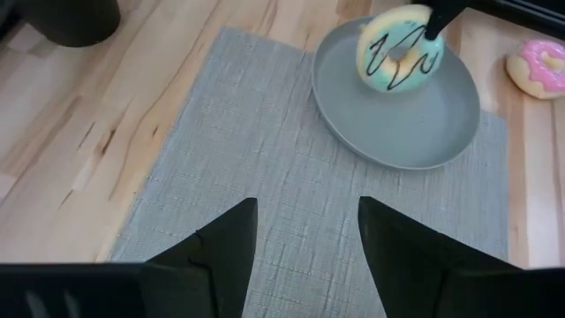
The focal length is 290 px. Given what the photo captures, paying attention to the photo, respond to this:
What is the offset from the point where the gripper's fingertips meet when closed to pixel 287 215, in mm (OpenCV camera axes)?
(-8, 31, 159)

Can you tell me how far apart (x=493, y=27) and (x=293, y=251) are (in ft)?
1.403

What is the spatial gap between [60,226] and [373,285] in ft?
0.905

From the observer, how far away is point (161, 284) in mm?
40

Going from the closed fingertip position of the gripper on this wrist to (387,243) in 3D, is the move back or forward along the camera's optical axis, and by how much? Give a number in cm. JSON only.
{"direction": "back", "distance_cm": 2.8}

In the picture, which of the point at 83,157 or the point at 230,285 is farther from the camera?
the point at 83,157

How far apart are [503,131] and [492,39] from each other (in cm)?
15.0

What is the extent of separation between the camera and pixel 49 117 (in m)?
0.269

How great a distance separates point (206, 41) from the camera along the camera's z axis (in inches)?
12.84

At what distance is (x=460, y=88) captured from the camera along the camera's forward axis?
0.338m

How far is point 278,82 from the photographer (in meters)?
0.320

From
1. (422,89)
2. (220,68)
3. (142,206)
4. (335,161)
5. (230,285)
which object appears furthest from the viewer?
(422,89)

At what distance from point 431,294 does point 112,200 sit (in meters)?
0.263

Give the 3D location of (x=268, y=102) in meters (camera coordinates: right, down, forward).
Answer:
(-0.017, -0.064, 0.309)

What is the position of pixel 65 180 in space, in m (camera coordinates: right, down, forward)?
(-0.194, 0.016, 0.251)

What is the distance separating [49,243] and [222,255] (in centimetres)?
24.9

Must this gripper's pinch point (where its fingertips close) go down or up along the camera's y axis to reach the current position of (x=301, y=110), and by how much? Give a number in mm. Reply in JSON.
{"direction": "up", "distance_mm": 75}

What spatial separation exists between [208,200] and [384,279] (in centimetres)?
20.4

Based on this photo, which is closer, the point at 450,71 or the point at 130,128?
the point at 130,128

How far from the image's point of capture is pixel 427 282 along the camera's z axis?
64 mm

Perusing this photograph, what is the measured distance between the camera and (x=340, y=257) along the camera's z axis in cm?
26.2

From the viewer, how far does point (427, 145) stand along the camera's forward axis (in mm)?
315

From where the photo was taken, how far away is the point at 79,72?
0.950ft

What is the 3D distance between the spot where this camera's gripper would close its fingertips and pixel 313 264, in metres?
0.165

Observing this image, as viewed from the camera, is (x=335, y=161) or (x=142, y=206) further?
(x=335, y=161)

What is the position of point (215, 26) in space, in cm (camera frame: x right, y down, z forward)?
(-8.1, -15.9, 33.5)

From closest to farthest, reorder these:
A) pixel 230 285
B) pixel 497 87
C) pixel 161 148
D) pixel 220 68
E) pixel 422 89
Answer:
pixel 230 285, pixel 161 148, pixel 220 68, pixel 422 89, pixel 497 87
